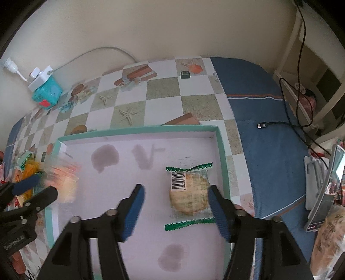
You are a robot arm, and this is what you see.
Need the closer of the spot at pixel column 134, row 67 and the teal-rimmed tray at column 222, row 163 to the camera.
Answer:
the teal-rimmed tray at column 222, row 163
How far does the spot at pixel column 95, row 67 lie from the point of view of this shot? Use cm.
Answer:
roughly 27.3 centimetres
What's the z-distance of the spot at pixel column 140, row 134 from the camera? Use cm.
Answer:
roughly 19.0 centimetres
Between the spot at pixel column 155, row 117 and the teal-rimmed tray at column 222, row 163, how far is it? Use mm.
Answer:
roughly 132 millimetres
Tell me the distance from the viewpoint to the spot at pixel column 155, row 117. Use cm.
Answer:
roughly 21.8 centimetres
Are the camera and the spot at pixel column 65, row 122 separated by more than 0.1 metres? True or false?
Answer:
true
